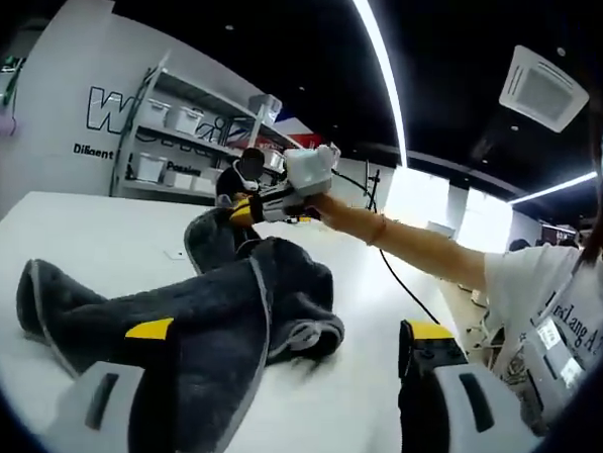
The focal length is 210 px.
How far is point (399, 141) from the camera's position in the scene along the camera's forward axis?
12.112 ft

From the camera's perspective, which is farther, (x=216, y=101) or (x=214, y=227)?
(x=216, y=101)

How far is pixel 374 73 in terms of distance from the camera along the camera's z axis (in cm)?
224.0

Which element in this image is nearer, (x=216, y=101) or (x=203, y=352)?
(x=203, y=352)

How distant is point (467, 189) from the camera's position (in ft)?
15.528

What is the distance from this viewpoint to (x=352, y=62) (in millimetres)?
2125

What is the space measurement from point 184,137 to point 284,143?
85.46 inches

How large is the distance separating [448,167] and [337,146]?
127.41 inches

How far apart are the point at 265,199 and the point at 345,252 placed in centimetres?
64.1

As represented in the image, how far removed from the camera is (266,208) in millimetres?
353

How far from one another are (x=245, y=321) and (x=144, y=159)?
84.88 inches

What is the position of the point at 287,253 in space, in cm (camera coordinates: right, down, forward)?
(-2.1, 3.9, 31.0)

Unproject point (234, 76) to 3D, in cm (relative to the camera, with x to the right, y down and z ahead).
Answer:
(-102.0, -233.0, 259.1)

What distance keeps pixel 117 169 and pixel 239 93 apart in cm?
218.3

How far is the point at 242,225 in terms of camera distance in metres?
0.356

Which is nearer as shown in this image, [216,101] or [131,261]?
[131,261]

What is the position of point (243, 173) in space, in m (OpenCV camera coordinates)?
(-0.484, -0.447, 1.715)

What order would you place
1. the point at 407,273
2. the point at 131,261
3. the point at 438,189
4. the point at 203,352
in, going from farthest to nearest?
the point at 438,189, the point at 407,273, the point at 131,261, the point at 203,352

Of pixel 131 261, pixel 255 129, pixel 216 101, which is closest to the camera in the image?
pixel 131 261

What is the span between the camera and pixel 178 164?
7.718 ft

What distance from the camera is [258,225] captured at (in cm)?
97.2

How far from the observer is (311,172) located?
317 millimetres

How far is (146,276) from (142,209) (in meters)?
0.507
